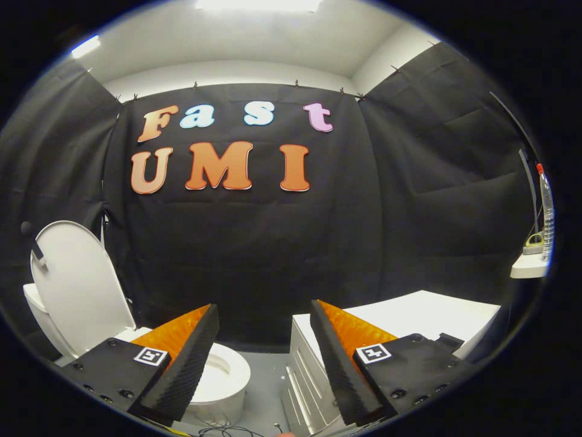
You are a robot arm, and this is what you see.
| the point at (233,178) depth estimate | 1072 mm. |
| the point at (242,245) range from camera | 1061 mm. |
| the point at (278,165) distance from lens | 1096 mm. |
